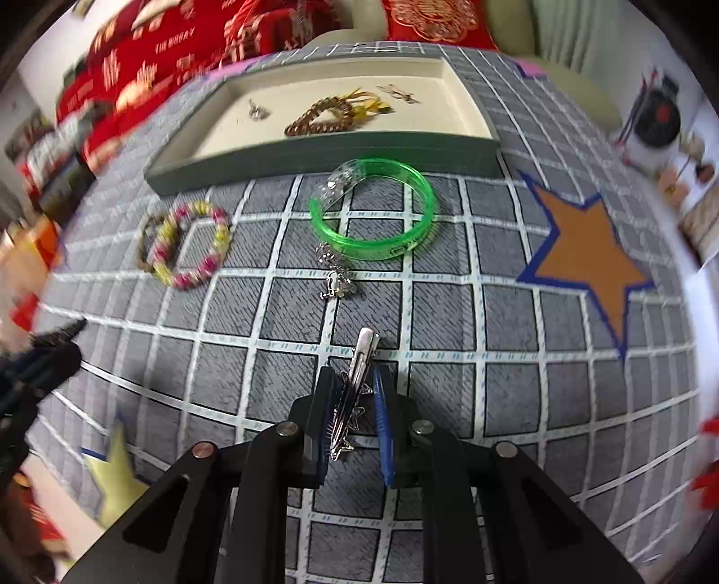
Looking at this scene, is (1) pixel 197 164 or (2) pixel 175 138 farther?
(2) pixel 175 138

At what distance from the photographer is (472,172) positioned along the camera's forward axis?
169mm

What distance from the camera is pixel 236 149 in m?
0.162

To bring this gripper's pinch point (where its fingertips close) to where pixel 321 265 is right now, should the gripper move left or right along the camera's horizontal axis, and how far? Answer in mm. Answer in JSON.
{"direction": "left", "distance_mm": 19}

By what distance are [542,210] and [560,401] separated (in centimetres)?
13.2

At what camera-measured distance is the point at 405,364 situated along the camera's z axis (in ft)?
0.429

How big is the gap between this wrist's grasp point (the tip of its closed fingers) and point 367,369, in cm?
1.0

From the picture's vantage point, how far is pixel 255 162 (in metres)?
0.174

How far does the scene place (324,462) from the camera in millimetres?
71

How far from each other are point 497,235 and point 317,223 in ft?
0.363

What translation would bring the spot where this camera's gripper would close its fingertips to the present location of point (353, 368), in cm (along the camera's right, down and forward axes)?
(0.0, -0.8, -0.3)

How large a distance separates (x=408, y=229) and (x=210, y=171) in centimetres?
16.0

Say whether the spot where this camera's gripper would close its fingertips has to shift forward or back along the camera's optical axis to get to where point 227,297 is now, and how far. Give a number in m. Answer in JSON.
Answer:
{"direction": "forward", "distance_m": 0.027}

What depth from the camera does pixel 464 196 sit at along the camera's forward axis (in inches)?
6.50

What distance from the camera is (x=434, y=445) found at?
0.069 m

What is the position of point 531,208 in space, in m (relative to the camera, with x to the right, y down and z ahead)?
(0.129, -0.071, 0.158)

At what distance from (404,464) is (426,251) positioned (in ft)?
0.387

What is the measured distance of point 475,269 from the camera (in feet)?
0.475

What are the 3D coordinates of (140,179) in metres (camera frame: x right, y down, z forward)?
(-0.256, -0.155, 0.234)

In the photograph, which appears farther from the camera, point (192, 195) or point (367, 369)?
point (192, 195)

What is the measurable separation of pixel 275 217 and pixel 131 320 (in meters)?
0.135

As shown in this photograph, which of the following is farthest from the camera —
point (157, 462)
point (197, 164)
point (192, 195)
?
point (192, 195)

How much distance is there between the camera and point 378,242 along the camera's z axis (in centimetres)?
14.3

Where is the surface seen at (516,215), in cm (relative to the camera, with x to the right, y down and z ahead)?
(11.2, -6.2, 15.7)

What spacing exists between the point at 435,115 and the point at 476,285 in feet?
0.594

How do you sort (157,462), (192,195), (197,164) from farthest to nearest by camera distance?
(192,195) > (197,164) > (157,462)
